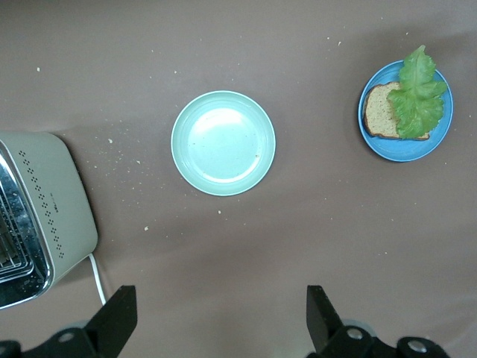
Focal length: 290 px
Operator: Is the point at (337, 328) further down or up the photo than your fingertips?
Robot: down
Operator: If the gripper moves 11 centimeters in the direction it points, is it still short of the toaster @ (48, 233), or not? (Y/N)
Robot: Y
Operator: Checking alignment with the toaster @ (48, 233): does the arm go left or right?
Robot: left
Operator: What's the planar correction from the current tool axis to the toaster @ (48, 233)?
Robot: 26.7 centimeters left, then 3.3 centimeters down
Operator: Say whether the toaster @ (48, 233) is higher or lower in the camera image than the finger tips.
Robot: higher
